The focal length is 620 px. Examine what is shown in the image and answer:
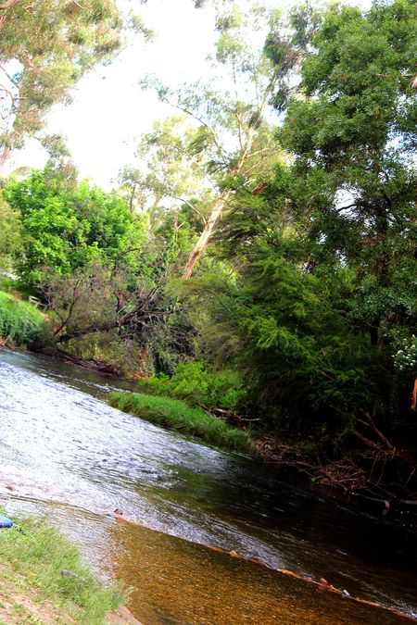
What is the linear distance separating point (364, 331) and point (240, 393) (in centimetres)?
601

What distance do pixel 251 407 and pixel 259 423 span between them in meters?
0.78

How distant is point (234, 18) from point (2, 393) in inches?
1002

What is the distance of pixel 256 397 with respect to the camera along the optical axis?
17.6 meters

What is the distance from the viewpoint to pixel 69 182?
116 feet

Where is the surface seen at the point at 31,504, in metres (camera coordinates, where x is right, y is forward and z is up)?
(-1.76, 6.15, -1.91)

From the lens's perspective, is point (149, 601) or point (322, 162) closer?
point (149, 601)

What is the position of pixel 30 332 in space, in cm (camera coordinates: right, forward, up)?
(-796, 2758, -91)

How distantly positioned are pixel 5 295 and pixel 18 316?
1.53 metres

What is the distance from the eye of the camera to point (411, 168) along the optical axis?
46.8 ft

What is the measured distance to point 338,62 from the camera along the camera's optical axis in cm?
1678

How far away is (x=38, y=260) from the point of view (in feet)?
117

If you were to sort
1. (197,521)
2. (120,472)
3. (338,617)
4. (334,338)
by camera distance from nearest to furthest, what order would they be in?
(338,617) < (197,521) < (120,472) < (334,338)

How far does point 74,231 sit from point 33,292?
4673mm

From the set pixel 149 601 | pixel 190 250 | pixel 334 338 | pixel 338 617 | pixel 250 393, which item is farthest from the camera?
pixel 190 250

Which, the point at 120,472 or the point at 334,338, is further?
the point at 334,338

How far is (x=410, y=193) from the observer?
46.7 ft

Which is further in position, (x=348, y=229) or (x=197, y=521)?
(x=348, y=229)

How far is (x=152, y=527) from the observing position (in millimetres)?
7133

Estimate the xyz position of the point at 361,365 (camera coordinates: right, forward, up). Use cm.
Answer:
(357, 1438, -123)

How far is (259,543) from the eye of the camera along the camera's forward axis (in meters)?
8.02

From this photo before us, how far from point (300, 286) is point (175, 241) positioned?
2661 centimetres

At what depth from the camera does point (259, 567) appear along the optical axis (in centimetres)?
691
